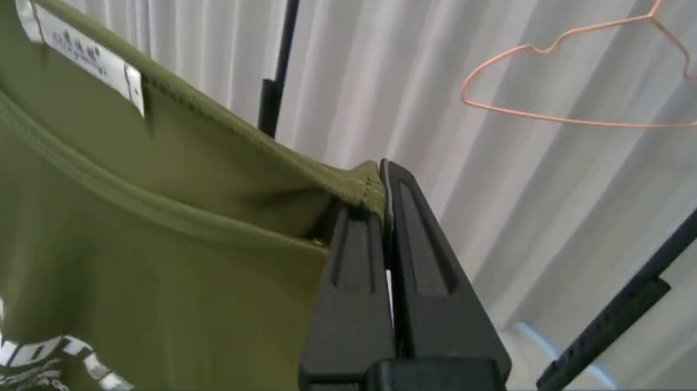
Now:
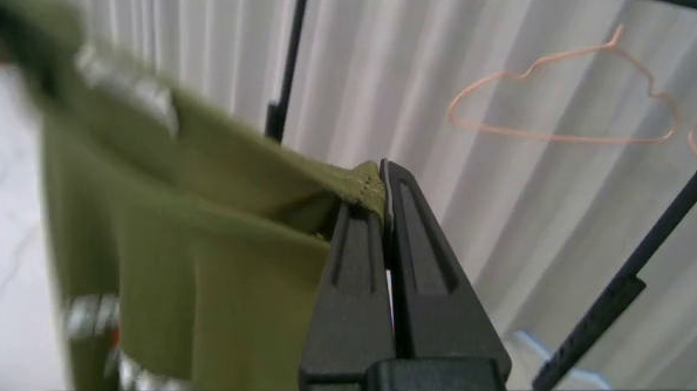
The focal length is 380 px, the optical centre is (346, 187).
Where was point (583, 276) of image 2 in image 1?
[591, 269]
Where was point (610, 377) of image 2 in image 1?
[614, 371]
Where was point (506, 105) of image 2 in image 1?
[518, 87]
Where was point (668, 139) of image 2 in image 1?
[692, 127]
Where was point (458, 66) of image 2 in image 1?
[468, 43]
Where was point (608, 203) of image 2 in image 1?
[622, 193]
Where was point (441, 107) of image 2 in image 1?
[448, 87]
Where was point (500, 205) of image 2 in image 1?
[507, 192]
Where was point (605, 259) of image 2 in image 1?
[615, 251]
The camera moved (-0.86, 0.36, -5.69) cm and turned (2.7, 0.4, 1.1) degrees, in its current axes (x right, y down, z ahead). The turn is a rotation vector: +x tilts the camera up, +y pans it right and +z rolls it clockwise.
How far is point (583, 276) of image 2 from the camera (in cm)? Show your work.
Match in image 1: (591, 269)
Lens distortion: small
Without the rotation = (591, 269) rotated by (-2.7, -0.4, -1.1) degrees = (592, 283)
Parallax in x = 592 - 583 = 9 px, too small to triangulate
Depth ≈ 119.9 cm
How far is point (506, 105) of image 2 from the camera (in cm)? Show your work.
Match in image 1: (518, 87)
Lens distortion: small
Without the rotation = (518, 87) rotated by (-2.7, -0.4, -1.1) degrees = (511, 103)
Parallax in x = 511 - 506 = 5 px, too small to triangulate
Depth ≈ 115.7 cm
